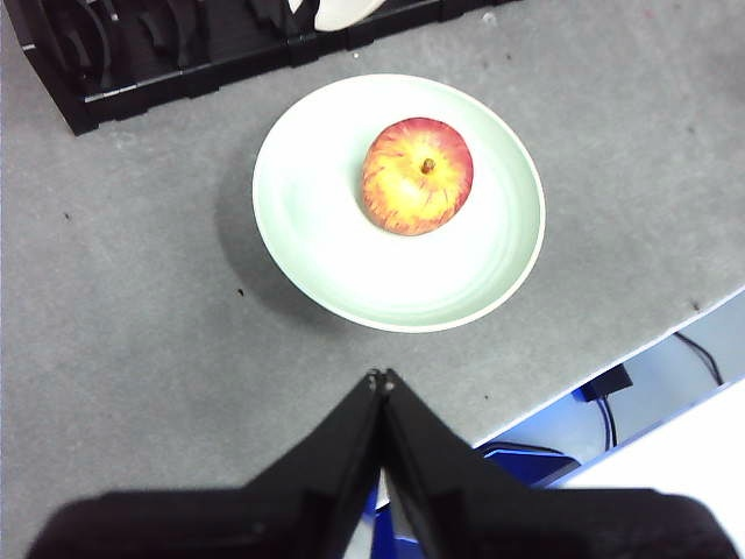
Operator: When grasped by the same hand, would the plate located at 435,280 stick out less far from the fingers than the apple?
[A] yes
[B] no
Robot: B
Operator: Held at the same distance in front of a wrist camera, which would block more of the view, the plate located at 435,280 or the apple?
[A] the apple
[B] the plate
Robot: B
